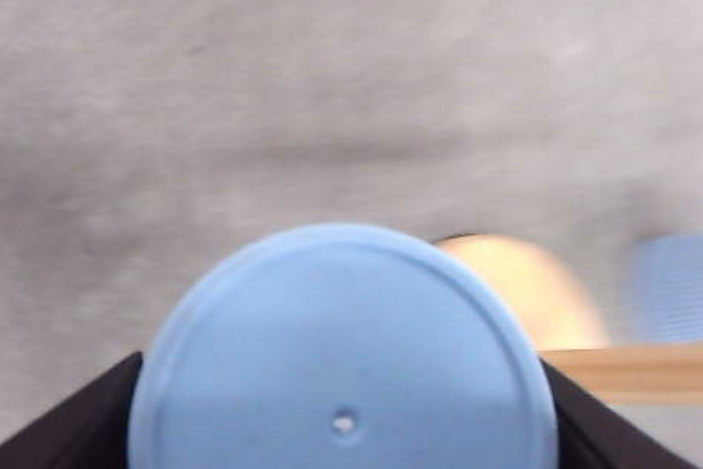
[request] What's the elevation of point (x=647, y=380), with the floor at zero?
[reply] 9.6 centimeters
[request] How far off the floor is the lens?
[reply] 28.1 centimeters
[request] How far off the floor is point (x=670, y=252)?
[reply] 0.0 centimeters
